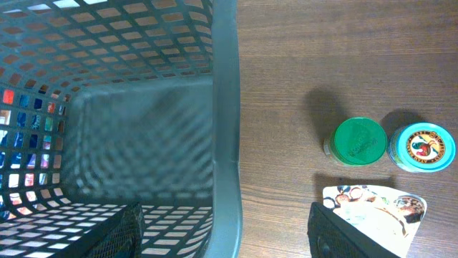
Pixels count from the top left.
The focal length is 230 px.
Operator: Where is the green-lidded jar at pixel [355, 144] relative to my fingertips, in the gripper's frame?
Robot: right: 172 millimetres, down: 78 millimetres and forward: 204 millimetres
